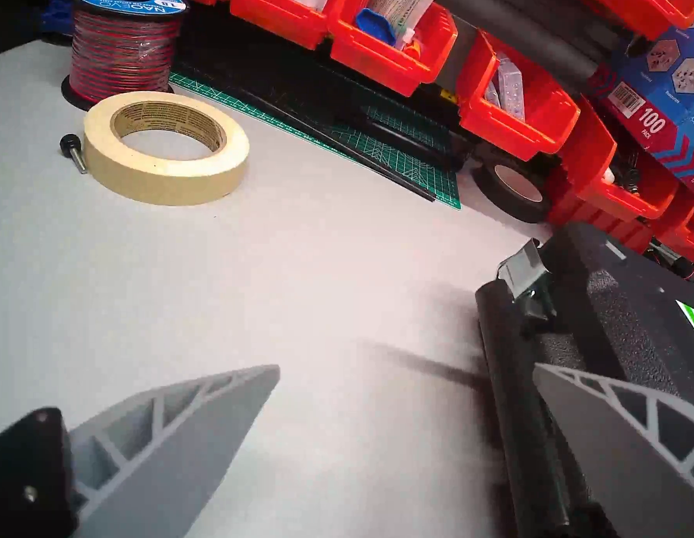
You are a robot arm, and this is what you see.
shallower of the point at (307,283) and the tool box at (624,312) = The tool box at (624,312)
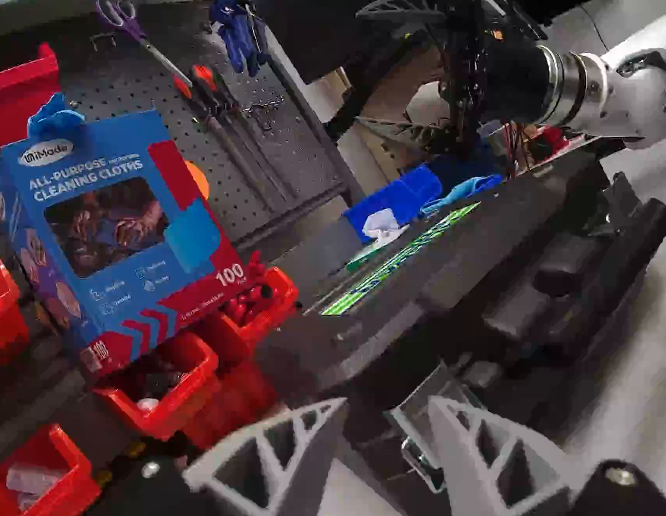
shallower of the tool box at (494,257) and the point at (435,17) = The tool box at (494,257)
